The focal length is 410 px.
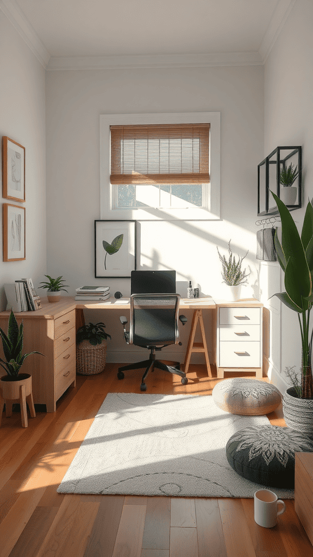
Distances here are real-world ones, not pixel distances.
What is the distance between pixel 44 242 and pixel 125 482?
281 centimetres

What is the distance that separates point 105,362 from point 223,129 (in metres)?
2.63

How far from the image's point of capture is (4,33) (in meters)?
3.20

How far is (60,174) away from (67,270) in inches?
39.0

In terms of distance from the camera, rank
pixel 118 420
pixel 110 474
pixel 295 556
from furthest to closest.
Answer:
pixel 118 420 → pixel 110 474 → pixel 295 556

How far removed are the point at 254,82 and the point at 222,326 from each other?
8.03 feet

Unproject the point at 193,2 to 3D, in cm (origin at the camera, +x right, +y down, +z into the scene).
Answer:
(29, -218, 325)

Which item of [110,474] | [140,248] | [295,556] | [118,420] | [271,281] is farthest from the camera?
[140,248]

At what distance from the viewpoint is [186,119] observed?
4172mm

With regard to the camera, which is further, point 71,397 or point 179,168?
point 179,168

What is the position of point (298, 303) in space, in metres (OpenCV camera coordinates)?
(0.81, 0.15, 2.37)

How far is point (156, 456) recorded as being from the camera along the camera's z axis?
2.31 meters

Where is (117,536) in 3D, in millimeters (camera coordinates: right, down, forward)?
(-157, 1037, 1661)

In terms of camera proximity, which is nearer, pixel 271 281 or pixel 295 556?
pixel 295 556

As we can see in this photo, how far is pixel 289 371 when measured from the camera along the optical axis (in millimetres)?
3049

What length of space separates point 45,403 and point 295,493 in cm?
185

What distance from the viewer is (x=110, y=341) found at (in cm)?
434

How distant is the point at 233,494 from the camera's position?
6.36 feet

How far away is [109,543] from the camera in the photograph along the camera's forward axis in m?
1.62

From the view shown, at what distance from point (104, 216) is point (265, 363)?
7.10 ft

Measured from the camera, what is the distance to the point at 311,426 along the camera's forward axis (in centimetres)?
237

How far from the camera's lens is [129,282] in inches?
169

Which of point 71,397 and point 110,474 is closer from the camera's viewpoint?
point 110,474
